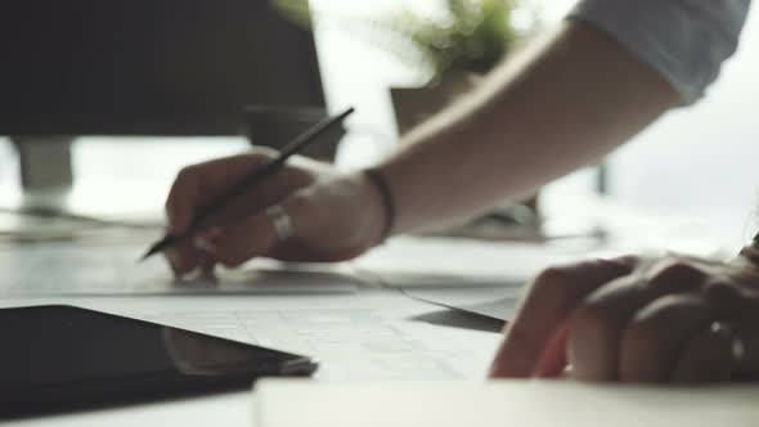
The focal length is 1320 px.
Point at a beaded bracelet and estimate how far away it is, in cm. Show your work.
Location: (385, 199)
Endpoints: (376, 169), (389, 236)
Size in pixels = √((389 - 376)² + (236 - 169)²) = 68 px
Physical size ≈ 5.1 cm
Distance = focal length · physical size / size in pixels = 1320 · 5.1 / 68 = 99.0 cm
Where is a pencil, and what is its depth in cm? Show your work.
Location: (248, 181)
Endpoints: (140, 259), (351, 107)
Size in pixels = √((351 - 140)² + (259 - 107)²) = 260 px
Physical size ≈ 18.3 cm
Distance = focal length · physical size / size in pixels = 1320 · 18.3 / 260 = 92.9 cm
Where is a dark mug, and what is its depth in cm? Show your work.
Location: (290, 129)
Endpoints: (243, 117), (338, 140)
Size in pixels = √((338 - 243)² + (140 - 117)²) = 98 px
Physical size ≈ 8.4 cm
Distance = focal length · physical size / size in pixels = 1320 · 8.4 / 98 = 113.1 cm
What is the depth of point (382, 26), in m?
1.314
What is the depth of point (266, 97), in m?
1.231
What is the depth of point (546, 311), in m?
0.603
